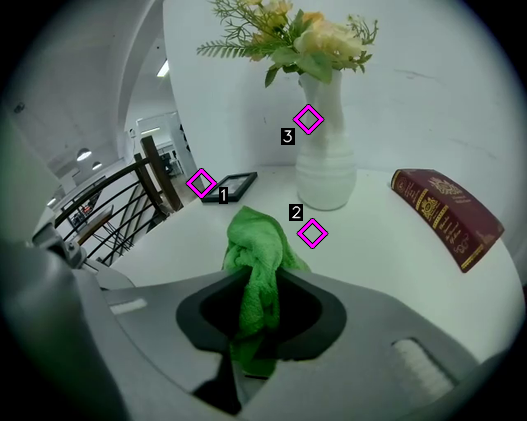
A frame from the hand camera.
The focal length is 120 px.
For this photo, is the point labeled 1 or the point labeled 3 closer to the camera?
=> The point labeled 3 is closer to the camera.
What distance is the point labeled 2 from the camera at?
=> 0.164 m.
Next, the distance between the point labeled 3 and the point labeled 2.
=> The distance is about 0.162 m.
